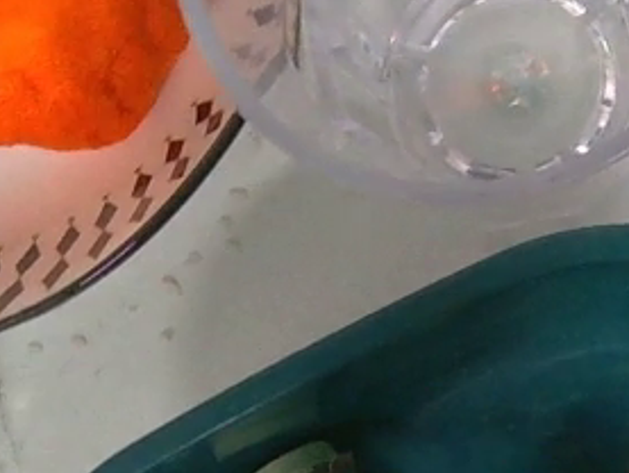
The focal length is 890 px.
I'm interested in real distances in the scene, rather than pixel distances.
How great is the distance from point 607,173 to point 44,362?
0.472ft

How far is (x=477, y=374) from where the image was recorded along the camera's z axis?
0.187m

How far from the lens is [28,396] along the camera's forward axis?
0.756 feet

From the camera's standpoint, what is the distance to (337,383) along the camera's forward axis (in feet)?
0.501

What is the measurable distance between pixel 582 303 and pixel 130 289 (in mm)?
117

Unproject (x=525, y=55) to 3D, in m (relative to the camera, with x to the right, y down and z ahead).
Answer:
(0.047, -0.040, 0.200)

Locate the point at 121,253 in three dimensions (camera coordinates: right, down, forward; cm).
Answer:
(-3.8, 0.4, 18.4)

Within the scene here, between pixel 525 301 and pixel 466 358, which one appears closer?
pixel 525 301

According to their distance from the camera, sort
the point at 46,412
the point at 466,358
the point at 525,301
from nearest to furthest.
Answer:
the point at 525,301
the point at 466,358
the point at 46,412

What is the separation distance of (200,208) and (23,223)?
4.1 cm

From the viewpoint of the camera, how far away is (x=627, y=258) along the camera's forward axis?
0.421ft

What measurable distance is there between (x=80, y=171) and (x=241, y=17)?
9.1 centimetres

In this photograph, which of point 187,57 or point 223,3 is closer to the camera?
point 223,3

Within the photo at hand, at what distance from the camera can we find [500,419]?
18.9cm

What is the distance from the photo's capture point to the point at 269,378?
0.144 metres

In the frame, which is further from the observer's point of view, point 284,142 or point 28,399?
point 28,399

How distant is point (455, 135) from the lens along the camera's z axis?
20.3 centimetres

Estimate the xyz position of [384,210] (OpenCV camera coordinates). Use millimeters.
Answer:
(17, -6, 208)

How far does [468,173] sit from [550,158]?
0.73 inches

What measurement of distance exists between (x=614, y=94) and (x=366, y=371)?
0.287ft

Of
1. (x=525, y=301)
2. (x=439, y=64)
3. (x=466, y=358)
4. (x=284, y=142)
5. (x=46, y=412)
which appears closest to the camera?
(x=284, y=142)

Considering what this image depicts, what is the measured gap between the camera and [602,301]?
0.495 ft

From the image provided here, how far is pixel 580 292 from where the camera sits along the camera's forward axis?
0.471ft
